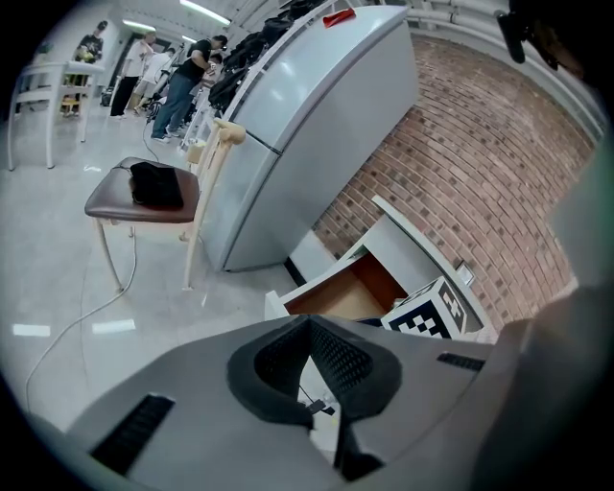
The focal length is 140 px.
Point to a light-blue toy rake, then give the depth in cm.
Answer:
no light-blue toy rake in this image
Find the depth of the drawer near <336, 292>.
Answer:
37 cm
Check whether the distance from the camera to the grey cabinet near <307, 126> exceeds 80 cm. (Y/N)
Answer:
N
